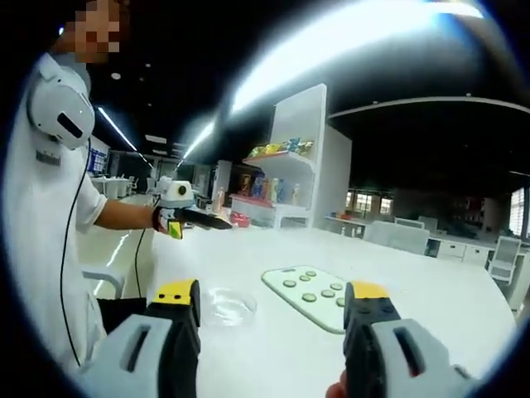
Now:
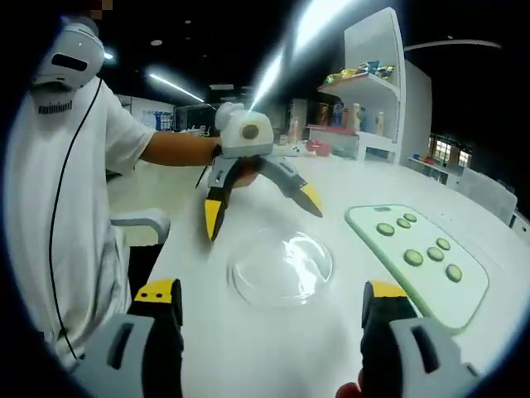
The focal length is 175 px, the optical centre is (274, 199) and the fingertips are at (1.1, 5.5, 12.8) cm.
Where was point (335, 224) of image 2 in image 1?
[253, 282]
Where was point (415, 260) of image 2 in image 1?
[310, 299]
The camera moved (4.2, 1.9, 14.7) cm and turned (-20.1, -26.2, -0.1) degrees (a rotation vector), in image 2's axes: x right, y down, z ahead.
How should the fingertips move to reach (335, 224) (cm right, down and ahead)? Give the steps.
Match in image 1: (253, 282)
Lens distortion: small
With the camera's turn undone = (253, 282) rotated by (20.1, 26.2, 0.1) degrees = (334, 217)
Disparity in y = 217 - 224 = -7 px, too small to triangulate
Depth ≈ 26.2 cm
Right of the camera ≈ 9.7 cm
Down from the camera ≈ 3.9 cm
Offset = (right, down, depth) - fingertips = (9.7, 3.9, 26.2) - (1.1, 5.5, 12.8) = (8.6, -1.6, 13.4) cm
Would the fingertips close on that exact spot? no
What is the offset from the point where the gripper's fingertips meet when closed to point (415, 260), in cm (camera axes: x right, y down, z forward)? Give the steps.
Match in image 1: (310, 299)
Lens distortion: too large to triangulate
Depth ≈ 15.8 cm
Right of the camera ≈ 18.0 cm
Down from the camera ≈ 7.8 cm
Offset = (right, down, depth) - fingertips = (18.0, 7.8, 15.8) - (1.1, 5.5, 12.8) = (16.9, 2.3, 3.0) cm
Would the fingertips close on that exact spot? no
